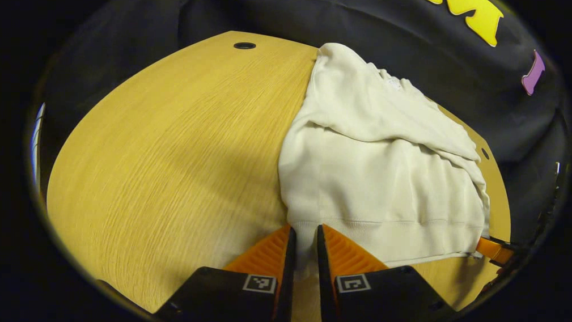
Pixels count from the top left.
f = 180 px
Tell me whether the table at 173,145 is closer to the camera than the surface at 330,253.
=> No.
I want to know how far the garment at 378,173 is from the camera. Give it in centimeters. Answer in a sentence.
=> The garment at 378,173 is at a depth of 17.7 cm.
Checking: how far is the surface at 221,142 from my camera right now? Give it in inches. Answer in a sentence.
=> The surface at 221,142 has a depth from the camera of 7.2 in.
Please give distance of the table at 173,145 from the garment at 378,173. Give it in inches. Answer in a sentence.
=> The actual distance between the table at 173,145 and the garment at 378,173 is close to 8.9 in.
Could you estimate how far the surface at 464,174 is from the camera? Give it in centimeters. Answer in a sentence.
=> The camera is separated from the surface at 464,174 by 19.2 cm.
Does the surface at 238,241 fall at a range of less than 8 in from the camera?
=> Yes.
